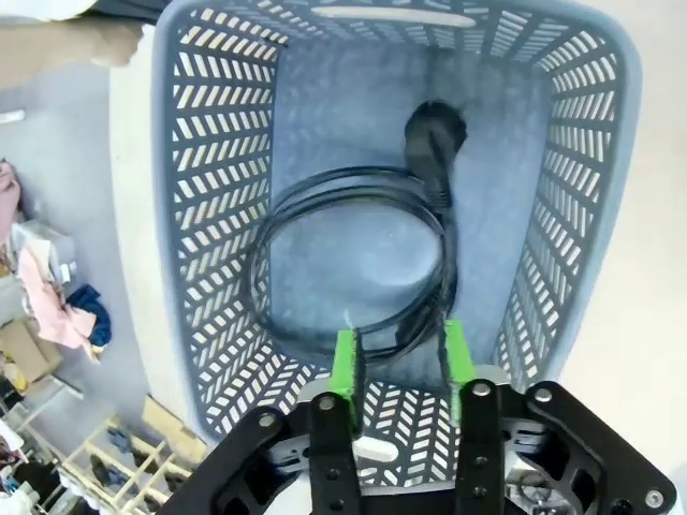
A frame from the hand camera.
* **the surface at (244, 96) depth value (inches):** 9
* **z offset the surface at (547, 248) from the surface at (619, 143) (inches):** 3
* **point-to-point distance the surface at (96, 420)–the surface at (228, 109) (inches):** 134
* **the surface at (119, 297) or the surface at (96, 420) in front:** surface at (119, 297)
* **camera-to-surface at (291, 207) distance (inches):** 12
